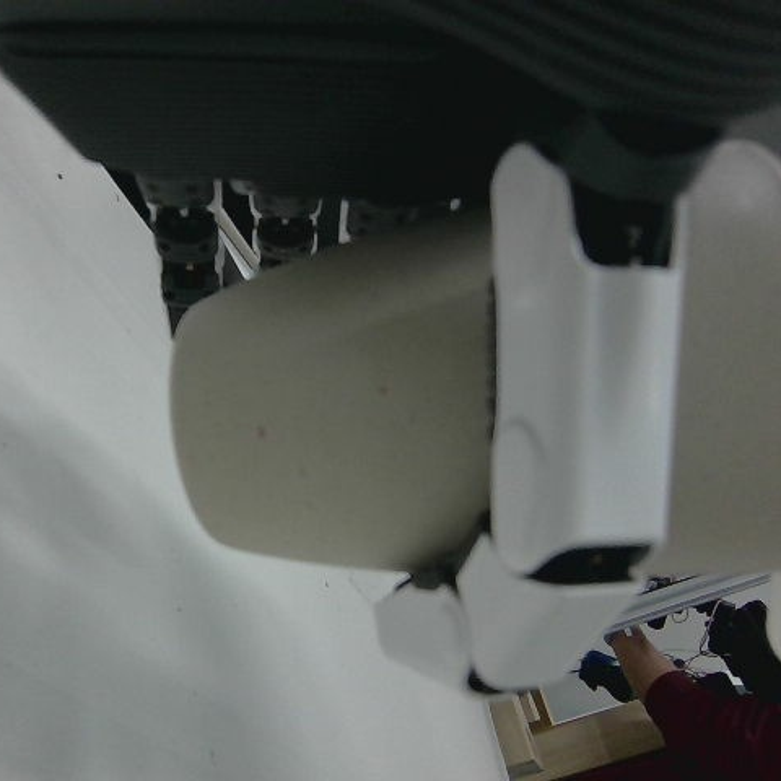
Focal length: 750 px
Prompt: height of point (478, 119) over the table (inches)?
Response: around 7.4 in

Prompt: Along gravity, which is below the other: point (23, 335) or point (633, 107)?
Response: point (23, 335)

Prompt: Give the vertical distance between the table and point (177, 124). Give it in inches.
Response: around 6.2 in

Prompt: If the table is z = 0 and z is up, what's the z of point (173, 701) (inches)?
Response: around 0.0 in

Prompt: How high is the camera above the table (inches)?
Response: around 7.0 in

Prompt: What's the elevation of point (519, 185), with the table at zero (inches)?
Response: around 7.4 in

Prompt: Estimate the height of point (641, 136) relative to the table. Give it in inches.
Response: around 7.8 in

